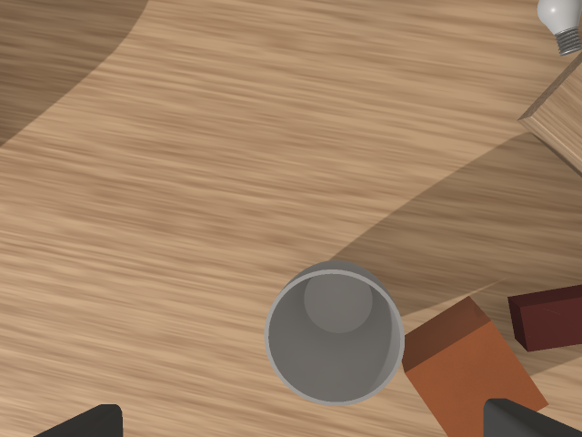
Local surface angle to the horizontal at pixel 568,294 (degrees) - 89 degrees
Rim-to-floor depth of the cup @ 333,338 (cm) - 7.4 centimetres
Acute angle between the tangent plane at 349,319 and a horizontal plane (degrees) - 0 degrees
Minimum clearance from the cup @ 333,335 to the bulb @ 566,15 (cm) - 15.9 centimetres
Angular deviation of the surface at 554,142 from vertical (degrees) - 1 degree
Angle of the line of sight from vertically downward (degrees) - 9 degrees
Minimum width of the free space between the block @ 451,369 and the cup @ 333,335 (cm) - 1.2 centimetres
